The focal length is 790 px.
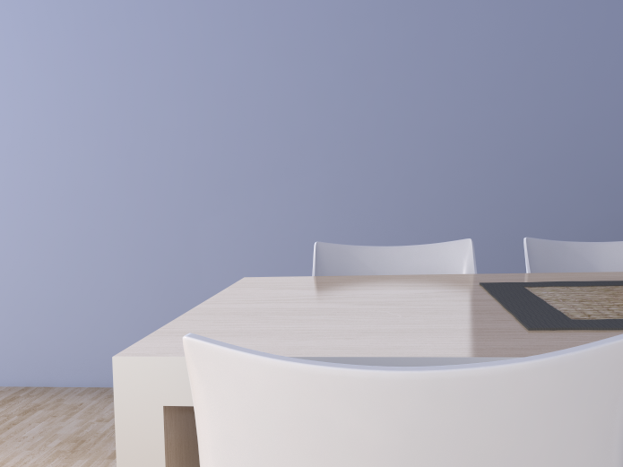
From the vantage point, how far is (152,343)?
1.15 meters

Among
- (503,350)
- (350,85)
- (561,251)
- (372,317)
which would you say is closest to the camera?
(503,350)

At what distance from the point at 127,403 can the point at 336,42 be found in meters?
2.88

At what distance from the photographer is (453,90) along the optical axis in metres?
3.66

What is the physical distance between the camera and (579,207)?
363cm

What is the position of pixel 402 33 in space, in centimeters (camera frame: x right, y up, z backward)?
(42, 91, -366)

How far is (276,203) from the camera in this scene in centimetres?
376

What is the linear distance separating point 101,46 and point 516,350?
3.21m

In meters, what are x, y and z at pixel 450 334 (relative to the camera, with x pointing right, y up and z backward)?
(0.20, -0.15, -1.17)

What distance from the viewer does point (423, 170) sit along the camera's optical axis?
369 cm

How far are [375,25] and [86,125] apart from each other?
4.80 ft

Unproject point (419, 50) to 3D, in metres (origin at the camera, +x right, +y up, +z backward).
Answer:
(0.49, 0.83, -3.66)

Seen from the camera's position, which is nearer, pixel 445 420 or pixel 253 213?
pixel 445 420

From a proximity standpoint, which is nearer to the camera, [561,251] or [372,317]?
[372,317]

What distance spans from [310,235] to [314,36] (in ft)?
3.04

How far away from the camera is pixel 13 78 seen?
385 centimetres

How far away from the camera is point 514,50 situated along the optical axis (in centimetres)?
362

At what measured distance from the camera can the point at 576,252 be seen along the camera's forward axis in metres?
2.25

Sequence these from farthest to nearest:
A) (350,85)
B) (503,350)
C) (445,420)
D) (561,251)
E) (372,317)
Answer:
(350,85) → (561,251) → (372,317) → (503,350) → (445,420)

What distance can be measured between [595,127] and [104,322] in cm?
246

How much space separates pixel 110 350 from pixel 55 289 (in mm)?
409

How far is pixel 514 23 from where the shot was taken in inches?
142

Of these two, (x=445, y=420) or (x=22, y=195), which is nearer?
(x=445, y=420)
